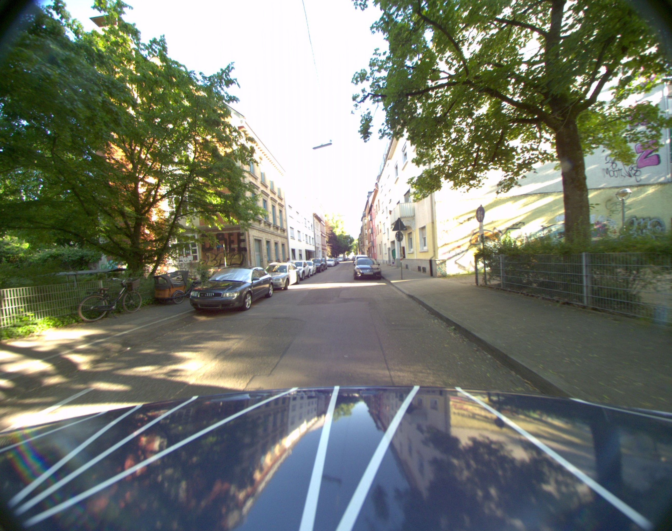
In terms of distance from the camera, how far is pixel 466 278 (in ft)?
39.8

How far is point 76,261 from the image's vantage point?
17344 millimetres

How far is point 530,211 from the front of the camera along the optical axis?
11.9 meters

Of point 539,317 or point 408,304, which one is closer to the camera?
point 539,317

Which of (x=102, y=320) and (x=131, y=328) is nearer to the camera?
(x=131, y=328)

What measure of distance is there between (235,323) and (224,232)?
1231cm

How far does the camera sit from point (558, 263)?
5032 millimetres

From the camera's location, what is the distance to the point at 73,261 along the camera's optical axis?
680 inches

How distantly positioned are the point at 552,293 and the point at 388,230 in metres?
23.6

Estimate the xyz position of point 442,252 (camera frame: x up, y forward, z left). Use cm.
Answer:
(83, 1234, -552)

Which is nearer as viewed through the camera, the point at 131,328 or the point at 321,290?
the point at 131,328

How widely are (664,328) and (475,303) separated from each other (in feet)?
10.8

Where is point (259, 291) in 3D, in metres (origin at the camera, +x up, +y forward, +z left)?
(-0.88, 8.94, 2.95)

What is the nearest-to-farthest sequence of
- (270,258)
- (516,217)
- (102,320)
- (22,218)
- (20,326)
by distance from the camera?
(20,326) → (102,320) → (22,218) → (516,217) → (270,258)

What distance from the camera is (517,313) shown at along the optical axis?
562 centimetres

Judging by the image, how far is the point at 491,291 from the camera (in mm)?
8162

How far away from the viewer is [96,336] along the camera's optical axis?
5.89 metres

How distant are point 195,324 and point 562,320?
9080 millimetres

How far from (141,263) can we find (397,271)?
18.3 m

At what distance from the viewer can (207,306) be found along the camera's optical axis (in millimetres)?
6955

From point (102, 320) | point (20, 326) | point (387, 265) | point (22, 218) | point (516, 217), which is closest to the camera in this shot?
point (20, 326)

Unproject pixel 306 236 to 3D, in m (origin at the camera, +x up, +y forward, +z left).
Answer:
(5.34, 39.70, 5.12)

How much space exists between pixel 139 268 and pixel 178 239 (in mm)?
3541
